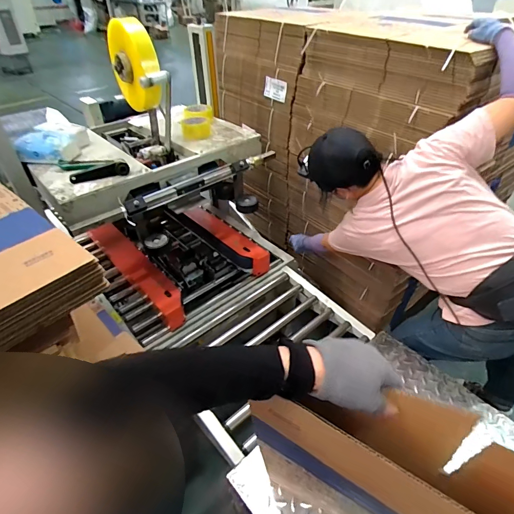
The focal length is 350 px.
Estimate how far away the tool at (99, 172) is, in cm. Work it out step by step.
Opposite edges: (69, 177), (129, 167)
True span parallel to the image plane: about 17.5 cm
Span in pixels = sqrt((129 - 69)^2 + (177 - 167)^2) = 61 px
Depth = focal length * true span / span in pixels = 350 * 17.5 / 61 = 100.4 cm
